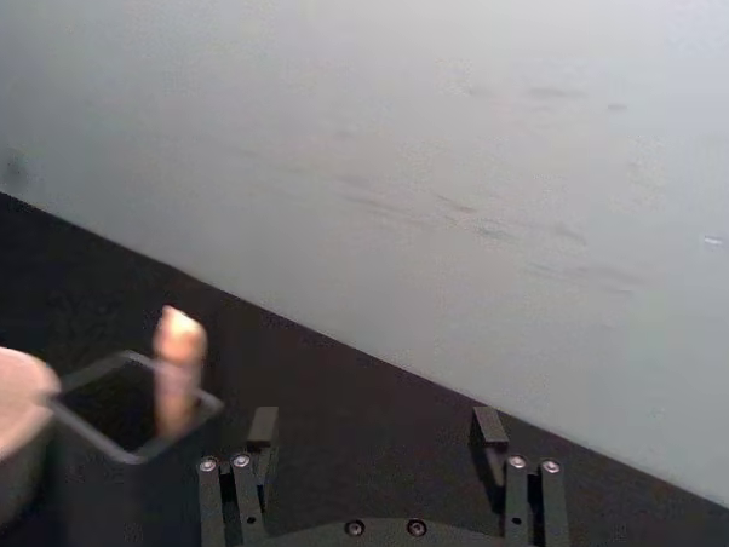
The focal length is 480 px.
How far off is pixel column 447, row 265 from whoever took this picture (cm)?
45.2 centimeters

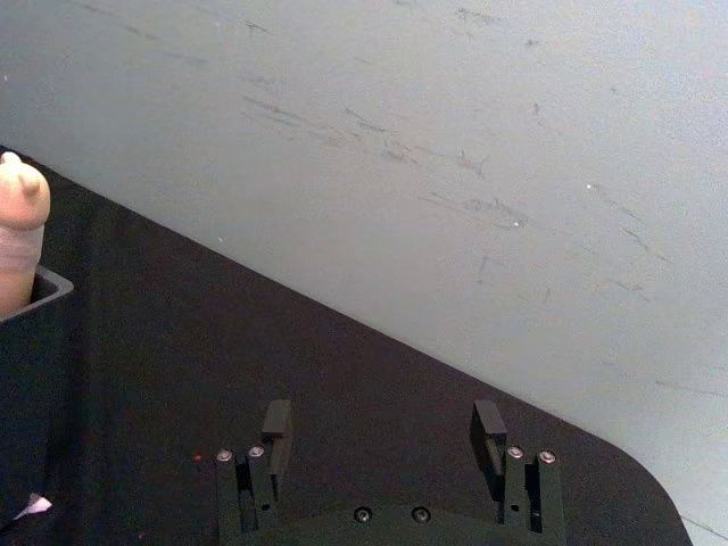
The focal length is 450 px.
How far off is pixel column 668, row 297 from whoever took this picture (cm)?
36.9 centimeters

